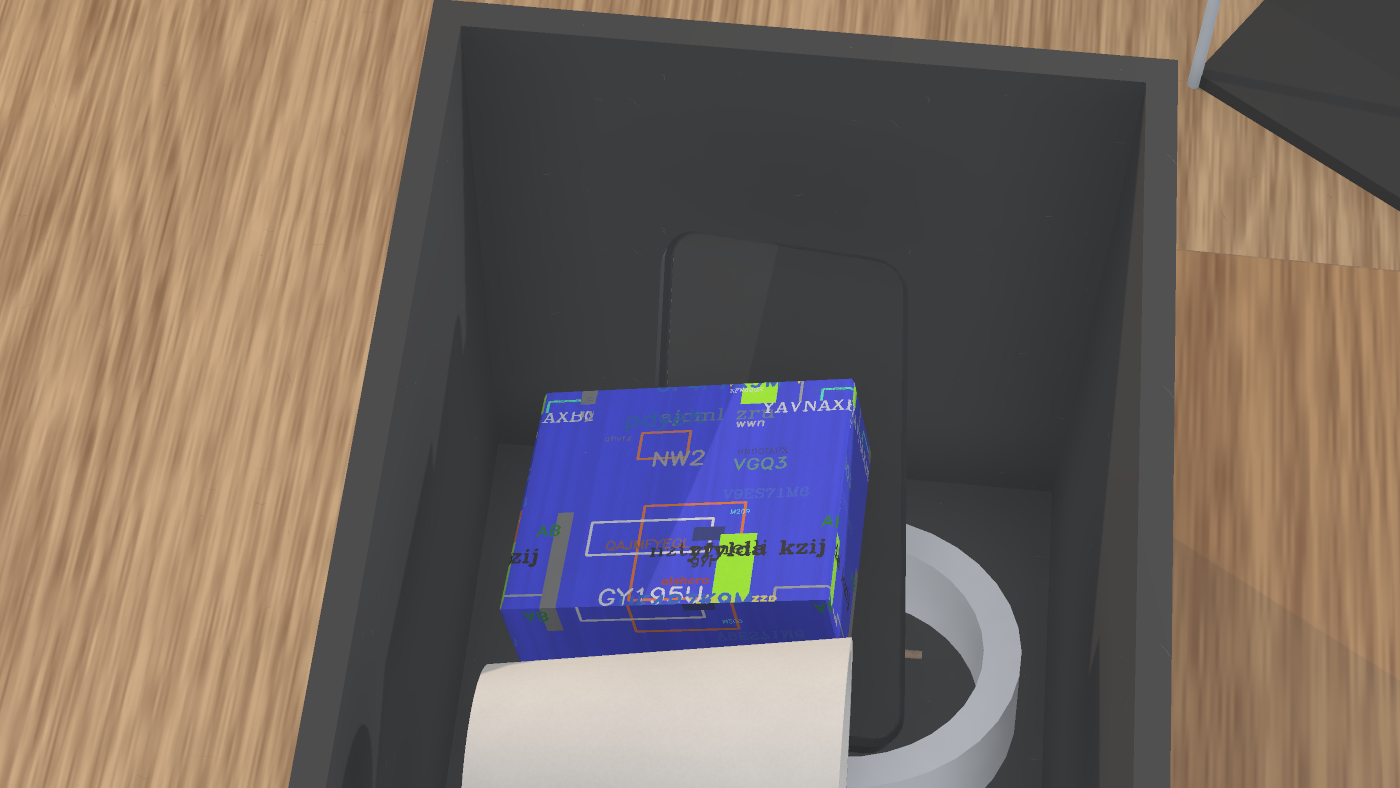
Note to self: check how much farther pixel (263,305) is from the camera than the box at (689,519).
roughly 49.5in

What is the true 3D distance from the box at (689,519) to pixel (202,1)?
roughly 58.2in

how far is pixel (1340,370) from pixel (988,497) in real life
roughly 5.2in

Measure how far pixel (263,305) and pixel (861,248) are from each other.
roughly 47.3in

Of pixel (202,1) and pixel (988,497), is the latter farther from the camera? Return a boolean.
false

